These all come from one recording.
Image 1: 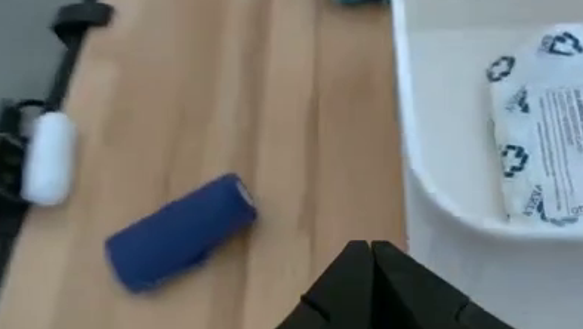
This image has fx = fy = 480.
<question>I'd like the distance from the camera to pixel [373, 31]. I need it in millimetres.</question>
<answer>roughly 443 millimetres</answer>
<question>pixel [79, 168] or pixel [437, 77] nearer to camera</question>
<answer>pixel [437, 77]</answer>
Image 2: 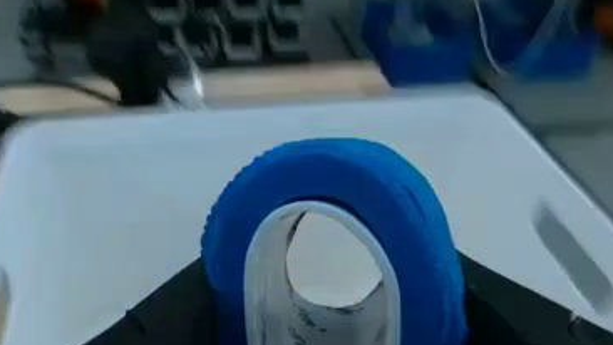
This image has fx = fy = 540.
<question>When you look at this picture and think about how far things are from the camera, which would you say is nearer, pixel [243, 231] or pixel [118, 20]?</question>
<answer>pixel [243, 231]</answer>
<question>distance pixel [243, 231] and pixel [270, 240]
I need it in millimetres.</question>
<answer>roughly 5 millimetres</answer>
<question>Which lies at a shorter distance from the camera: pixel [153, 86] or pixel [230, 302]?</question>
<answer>pixel [230, 302]</answer>
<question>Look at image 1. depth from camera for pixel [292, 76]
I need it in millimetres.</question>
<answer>roughly 432 millimetres</answer>
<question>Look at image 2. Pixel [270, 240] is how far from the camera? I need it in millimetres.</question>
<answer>roughly 88 millimetres</answer>
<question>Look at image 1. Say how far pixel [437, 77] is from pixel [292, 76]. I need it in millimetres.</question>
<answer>roughly 144 millimetres</answer>
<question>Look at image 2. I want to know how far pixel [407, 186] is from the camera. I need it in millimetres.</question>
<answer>roughly 81 millimetres</answer>
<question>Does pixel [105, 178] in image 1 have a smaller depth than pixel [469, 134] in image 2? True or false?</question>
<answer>true</answer>
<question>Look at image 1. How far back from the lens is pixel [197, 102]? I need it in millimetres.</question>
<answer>roughly 432 millimetres</answer>
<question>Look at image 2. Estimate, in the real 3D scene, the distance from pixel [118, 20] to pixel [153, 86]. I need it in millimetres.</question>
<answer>roughly 84 millimetres</answer>
